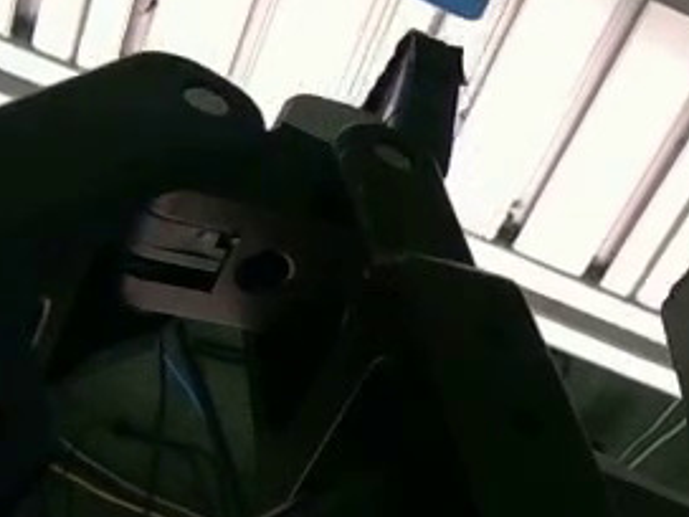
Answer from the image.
Query: Of the spot at (609, 285) and the spot at (188, 155), which lies nearer to the camera?
Result: the spot at (188, 155)
Query: the depth at the spot at (535, 378)? (Unit: millimeters)
Result: 84 millimetres
Query: What is the depth separation between the spot at (330, 277) and the spot at (657, 117), the farther of the two? (Unit: millimeters)
Result: 261 millimetres
Query: what is distance between the spot at (657, 117) and the spot at (515, 127)
(Unit: millimeters)
Result: 54 millimetres
Query: How far away from the viewer does the spot at (515, 127) sit? (Unit: millimeters)
Result: 380 millimetres
Query: the depth at the spot at (510, 318)? (Unit: millimeters)
Result: 90 millimetres
Query: Give me the direct distance from the spot at (609, 285) to the spot at (535, 378). (Unit: millimeters)
Result: 338 millimetres
